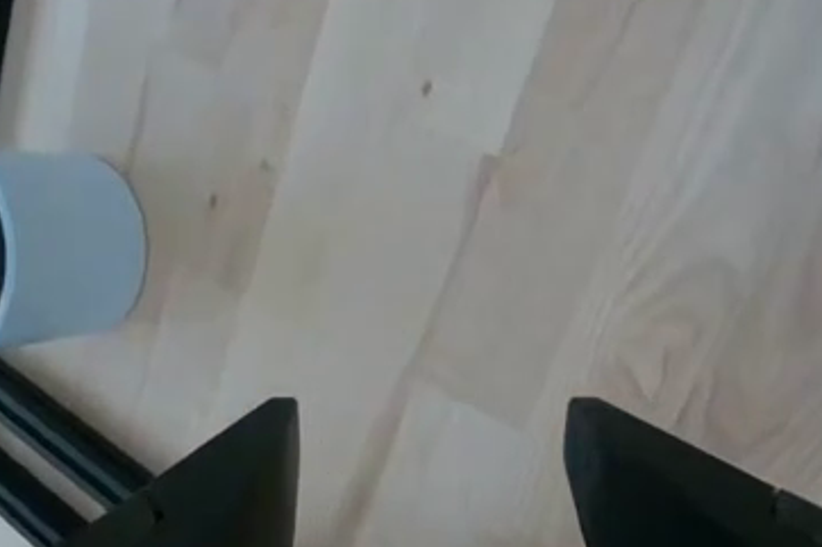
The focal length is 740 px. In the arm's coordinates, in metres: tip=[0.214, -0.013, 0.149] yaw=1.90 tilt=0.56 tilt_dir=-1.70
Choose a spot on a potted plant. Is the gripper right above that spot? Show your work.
Potted plant: pixel (28, 246)
Where the gripper would land: (637, 317)
Offset right in the image ≈ -0.240 m
Offset up in the image ≈ 0.024 m
Image right, in the arm's axes = (cos(yaw), sin(yaw)) = (cos(1.90), sin(1.90)) = (-0.323, 0.946)
Image up, in the arm's axes = (-sin(yaw), cos(yaw)) = (-0.946, -0.323)
Move = offset right × image right + offset up × image up = -0.240 × (-0.323, 0.946) + 0.024 × (-0.946, -0.323) = (0.055, -0.235) m
Goal = tip + move = (0.214, -0.013) + (0.055, -0.235) = (0.269, -0.248) m
Distance to move = √(0.055² + (-0.235)²) = 0.241 m
Lined up (within 0.02 m)? 0.241 ≥ 0.02, so no
